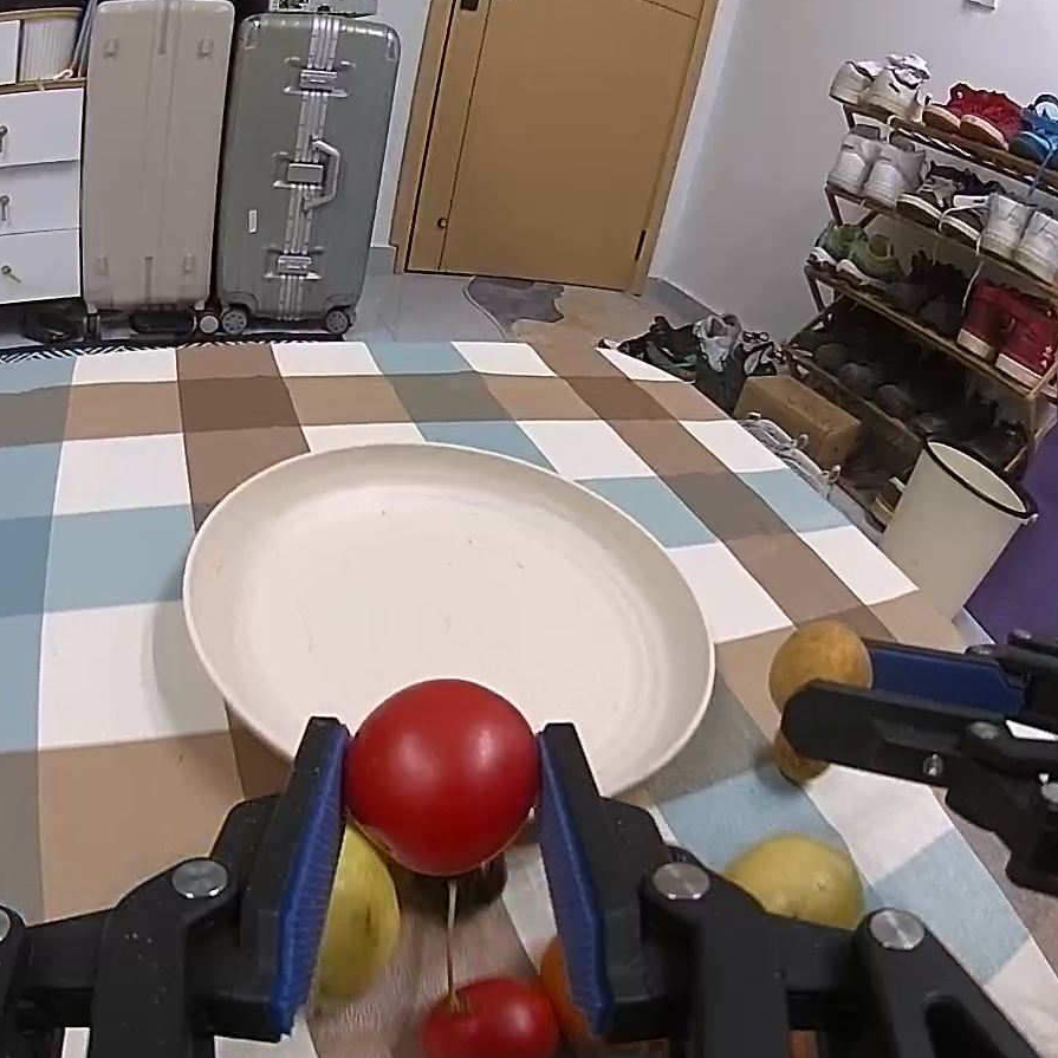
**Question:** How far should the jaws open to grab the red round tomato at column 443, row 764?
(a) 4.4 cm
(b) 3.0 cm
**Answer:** b

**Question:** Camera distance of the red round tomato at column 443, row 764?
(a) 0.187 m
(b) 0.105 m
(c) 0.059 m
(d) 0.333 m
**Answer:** b

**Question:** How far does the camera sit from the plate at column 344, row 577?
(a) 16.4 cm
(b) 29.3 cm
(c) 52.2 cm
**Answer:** b

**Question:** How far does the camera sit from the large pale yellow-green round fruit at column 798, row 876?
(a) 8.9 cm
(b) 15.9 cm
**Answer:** b

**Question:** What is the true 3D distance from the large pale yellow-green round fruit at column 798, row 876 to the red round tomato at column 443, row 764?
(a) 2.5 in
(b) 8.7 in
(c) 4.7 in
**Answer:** c

